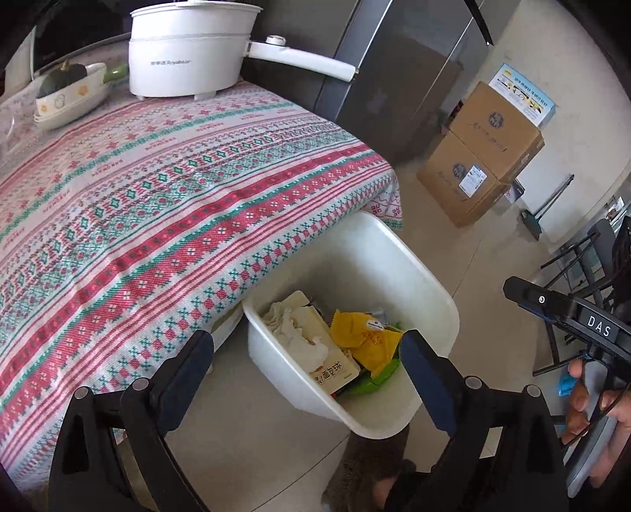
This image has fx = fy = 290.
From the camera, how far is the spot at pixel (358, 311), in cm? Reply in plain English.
Maybe 43.9 centimetres.
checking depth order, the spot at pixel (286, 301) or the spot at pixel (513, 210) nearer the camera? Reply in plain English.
The spot at pixel (286, 301) sits closer.
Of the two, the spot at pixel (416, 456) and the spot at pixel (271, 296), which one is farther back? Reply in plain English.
The spot at pixel (416, 456).
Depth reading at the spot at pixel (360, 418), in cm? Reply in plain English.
Approximately 24.8 centimetres.
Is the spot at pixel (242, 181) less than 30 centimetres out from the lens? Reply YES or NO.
YES
